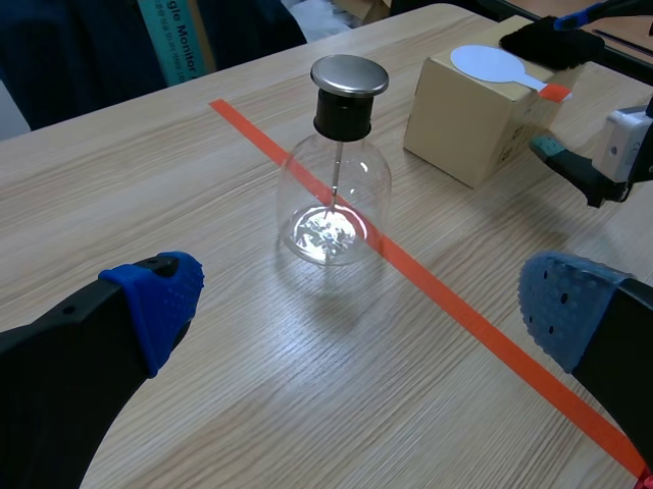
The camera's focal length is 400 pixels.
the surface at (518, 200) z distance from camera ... 41.0 centimetres
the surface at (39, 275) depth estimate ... 32.3 centimetres
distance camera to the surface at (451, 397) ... 28.0 centimetres
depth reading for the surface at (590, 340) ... 8.5 centimetres
